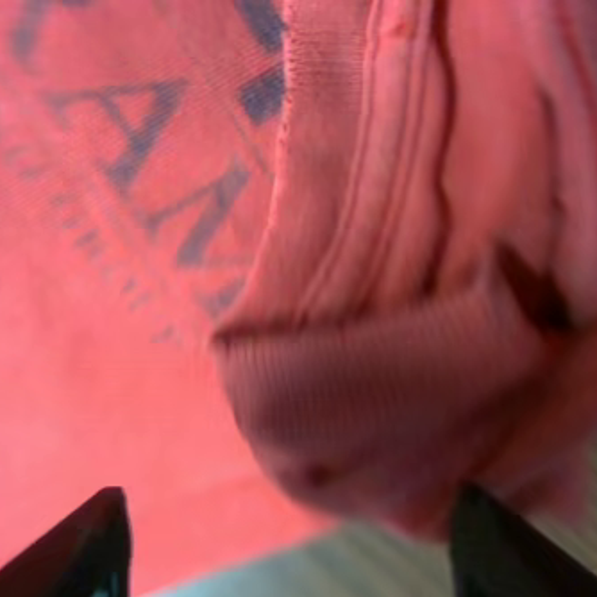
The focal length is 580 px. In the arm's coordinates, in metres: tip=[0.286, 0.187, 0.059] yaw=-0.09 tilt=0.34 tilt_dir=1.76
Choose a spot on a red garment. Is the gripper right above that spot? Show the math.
Red garment: at (11, 170)
Where the gripper would land: (310, 418)
Error right in the image ~ -0.084 m
Error up in the image ~ 0.070 m
Image right, in the arm's axes = (cos(yaw), sin(yaw)) = (cos(-0.09), sin(-0.09)) = (0.996, -0.090)
Image up, in the arm's axes = (-sin(yaw), cos(yaw)) = (0.090, 0.996)
Move = error right * image right + error up * image up = -0.084 * (0.996, -0.090) + 0.070 * (0.090, 0.996) = (-0.077, 0.077) m
New position = tip + move = (0.286, 0.187) + (-0.077, 0.077) = (0.209, 0.264) m
Distance to move = sqrt((-0.077)**2 + 0.077**2) = 0.109 m
Lined up (within 0.02 m)? 0.109 >= 0.02, so no
